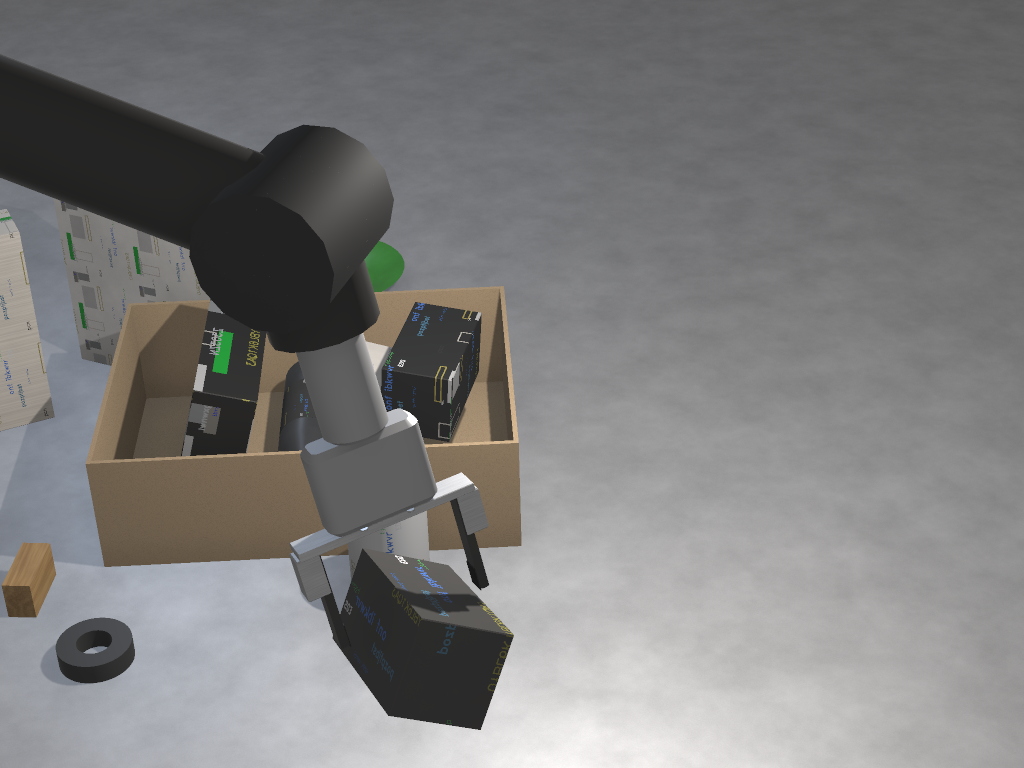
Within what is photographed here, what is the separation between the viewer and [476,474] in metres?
1.691

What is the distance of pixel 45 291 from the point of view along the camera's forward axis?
219.3 centimetres

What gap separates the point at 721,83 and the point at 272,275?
1.695 m

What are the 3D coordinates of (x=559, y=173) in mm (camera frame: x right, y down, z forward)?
(64, -284, 2436)

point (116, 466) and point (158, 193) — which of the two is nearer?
point (158, 193)

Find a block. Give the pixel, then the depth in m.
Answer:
(29,580), 1.653 m

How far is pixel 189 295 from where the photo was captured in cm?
193.3

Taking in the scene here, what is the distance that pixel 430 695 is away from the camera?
3.929 ft

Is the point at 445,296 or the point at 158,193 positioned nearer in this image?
the point at 158,193

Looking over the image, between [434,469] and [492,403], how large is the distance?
0.901ft

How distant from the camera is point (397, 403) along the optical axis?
174.7 cm

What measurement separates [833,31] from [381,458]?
1.864 metres

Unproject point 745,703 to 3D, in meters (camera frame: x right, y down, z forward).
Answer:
(0.200, 0.273, 1.543)

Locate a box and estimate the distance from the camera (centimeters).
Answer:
(433, 367), 173.4 centimeters

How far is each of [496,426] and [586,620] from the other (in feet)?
1.080

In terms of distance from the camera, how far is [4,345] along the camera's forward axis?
1.886 meters

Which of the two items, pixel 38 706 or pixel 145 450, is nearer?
pixel 38 706

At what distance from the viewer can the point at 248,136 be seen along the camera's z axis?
2.564 metres

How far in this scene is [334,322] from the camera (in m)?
1.125
